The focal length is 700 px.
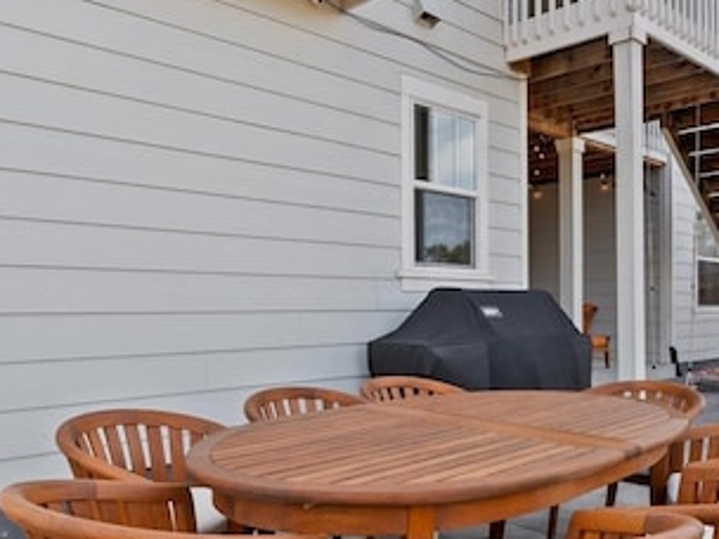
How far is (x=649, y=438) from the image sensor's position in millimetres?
1994

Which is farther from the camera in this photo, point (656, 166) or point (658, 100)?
point (656, 166)

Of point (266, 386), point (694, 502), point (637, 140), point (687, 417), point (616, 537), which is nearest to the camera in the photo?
point (616, 537)

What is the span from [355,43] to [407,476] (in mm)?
3213

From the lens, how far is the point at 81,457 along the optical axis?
2.02 m

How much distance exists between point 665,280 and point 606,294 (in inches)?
36.2

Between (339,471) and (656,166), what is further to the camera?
(656,166)

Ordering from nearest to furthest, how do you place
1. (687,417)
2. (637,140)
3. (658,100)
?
(687,417) < (637,140) < (658,100)

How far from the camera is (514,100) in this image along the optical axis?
5250mm

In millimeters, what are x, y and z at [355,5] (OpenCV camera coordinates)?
(-3, -1545, 4161)

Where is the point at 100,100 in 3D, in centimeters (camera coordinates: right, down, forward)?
(-115, -76, 331)

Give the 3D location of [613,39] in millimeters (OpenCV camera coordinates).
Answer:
(1690, -1520, 4505)

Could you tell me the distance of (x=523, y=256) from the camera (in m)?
5.40

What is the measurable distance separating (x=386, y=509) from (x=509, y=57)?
429 centimetres

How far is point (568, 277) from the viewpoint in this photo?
6.90 metres

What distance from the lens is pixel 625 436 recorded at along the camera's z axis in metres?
2.03

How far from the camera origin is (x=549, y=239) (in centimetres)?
996

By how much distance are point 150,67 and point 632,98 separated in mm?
2979

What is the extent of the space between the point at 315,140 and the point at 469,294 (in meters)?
1.30

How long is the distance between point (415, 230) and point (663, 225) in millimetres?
5243

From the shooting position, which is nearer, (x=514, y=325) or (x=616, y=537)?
(x=616, y=537)

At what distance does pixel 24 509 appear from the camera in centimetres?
138

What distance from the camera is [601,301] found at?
9.20 metres
